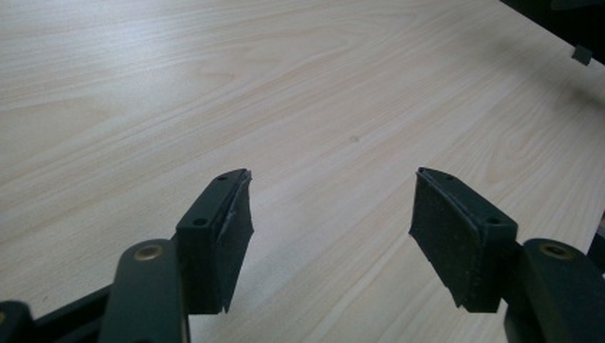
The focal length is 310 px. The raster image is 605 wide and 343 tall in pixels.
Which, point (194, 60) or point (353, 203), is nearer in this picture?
point (353, 203)

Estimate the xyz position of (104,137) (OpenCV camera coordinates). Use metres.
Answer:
(-0.107, -0.018, 0.167)

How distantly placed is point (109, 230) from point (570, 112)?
0.385m

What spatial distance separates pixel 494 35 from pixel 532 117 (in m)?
0.138

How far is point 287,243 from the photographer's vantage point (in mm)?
156

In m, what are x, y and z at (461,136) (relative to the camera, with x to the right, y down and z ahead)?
(0.121, -0.027, 0.235)

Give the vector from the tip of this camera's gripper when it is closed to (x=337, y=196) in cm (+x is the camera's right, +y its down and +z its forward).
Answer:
(1.0, 0.7, 6.5)

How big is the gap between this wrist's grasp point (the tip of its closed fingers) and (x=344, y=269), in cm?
5.9

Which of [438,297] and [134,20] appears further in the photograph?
[134,20]

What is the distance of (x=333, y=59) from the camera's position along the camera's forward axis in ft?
0.835

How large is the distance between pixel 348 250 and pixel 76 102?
0.571ft

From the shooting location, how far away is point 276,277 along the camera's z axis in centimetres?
14.5

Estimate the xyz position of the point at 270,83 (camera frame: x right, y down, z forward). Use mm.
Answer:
(-23, -63, 221)

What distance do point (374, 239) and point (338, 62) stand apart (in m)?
0.153

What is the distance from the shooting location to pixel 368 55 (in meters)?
0.270

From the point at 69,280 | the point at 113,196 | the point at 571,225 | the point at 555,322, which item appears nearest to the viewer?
the point at 555,322

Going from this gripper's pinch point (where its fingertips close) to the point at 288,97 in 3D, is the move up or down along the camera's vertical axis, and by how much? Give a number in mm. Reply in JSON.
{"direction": "up", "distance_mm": 59}

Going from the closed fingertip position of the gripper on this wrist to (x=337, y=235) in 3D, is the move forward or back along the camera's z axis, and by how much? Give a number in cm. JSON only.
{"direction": "forward", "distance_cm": 5.1}

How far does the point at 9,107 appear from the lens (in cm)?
16.4

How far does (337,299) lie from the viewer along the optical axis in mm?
145

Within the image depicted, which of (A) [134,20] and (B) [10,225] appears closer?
(B) [10,225]

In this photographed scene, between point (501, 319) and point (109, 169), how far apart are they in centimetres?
21.5

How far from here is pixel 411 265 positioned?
6.44 inches

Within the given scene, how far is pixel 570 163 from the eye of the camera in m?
0.245

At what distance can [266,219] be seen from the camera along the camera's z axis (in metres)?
0.161

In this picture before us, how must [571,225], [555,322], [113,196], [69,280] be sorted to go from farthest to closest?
1. [571,225]
2. [113,196]
3. [69,280]
4. [555,322]
